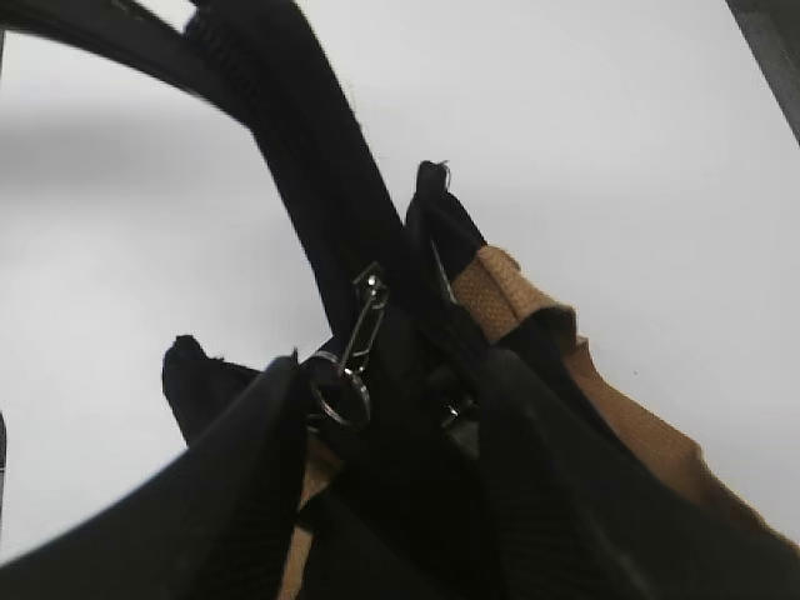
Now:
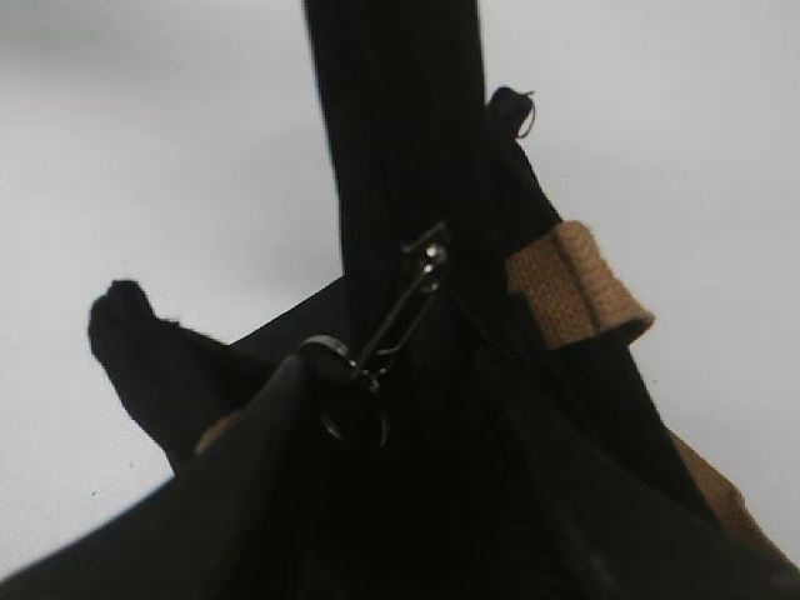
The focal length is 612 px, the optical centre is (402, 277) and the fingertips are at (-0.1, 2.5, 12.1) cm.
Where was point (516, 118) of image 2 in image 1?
[437, 181]
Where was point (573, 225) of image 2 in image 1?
[488, 249]
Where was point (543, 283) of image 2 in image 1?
[479, 294]
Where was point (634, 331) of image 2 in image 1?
[554, 321]
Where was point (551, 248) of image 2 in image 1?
[479, 267]
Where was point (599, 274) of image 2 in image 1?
[511, 280]
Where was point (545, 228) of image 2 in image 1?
[472, 254]
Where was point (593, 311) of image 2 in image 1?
[512, 308]
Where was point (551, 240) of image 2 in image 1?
[478, 262]
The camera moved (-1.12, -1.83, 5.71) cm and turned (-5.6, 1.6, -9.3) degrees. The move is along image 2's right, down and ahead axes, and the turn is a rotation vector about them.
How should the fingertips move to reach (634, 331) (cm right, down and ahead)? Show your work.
Match in image 1: (554, 321)
Lens distortion: small
Without the rotation = (554, 321) rotated by (5.6, -1.6, 9.3) degrees = (531, 284)
Disparity in x = 531 − 634 = -103 px
Pixels from centre = 531 − 402 = 129 px
Depth = (focal length × move right − pixels from centre × move ahead) ÷ disparity = (612 × (-1.12) − 129 × 5.71) ÷ (-103) = (-685.44 − 736.59) ÷ (-103) = -1422.03 ÷ (-103) = 13.8 cm
Right of the camera = (x − centre x) × depth ÷ focal length = (634 − 402) × 13.8 ÷ 612 = 5.2 cm
Down from the camera = (y − centre y) × depth ÷ focal length = (331 − 277) × 13.8 ÷ 612 = 1.2 cm
Offset = (right, down, depth) − fingertips = (5.2, 1.2, 13.8) − (-0.1, 2.5, 12.1) = (5.3, -1.3, 1.7) cm
Is that point where the fingertips would close? no
